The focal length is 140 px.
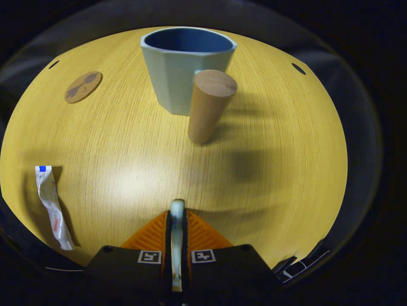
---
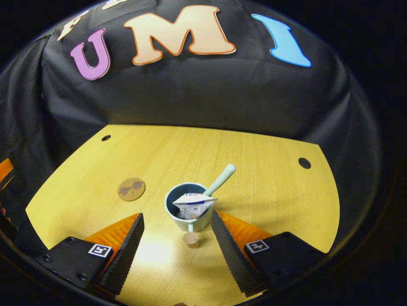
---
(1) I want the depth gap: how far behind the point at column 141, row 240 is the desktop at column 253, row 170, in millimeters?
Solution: ~162 mm
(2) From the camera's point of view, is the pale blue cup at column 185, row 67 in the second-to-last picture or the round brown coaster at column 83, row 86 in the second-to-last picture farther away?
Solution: The round brown coaster
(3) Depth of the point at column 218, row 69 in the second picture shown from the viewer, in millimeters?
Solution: ~385 mm
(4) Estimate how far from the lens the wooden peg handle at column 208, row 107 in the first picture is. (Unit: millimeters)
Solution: ~68 mm
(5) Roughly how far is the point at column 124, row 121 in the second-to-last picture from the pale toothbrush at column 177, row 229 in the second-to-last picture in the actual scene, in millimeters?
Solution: ~152 mm
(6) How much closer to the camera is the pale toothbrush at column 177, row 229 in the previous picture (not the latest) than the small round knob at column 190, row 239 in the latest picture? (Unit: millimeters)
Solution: 30 mm
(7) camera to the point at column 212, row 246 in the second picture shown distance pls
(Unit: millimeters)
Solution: ~203 mm
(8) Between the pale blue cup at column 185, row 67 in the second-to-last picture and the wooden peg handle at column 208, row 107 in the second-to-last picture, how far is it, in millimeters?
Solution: ~41 mm
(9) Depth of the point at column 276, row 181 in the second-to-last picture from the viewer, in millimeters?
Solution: ~157 mm
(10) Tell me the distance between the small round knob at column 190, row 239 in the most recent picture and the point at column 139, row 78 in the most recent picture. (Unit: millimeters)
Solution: ~564 mm
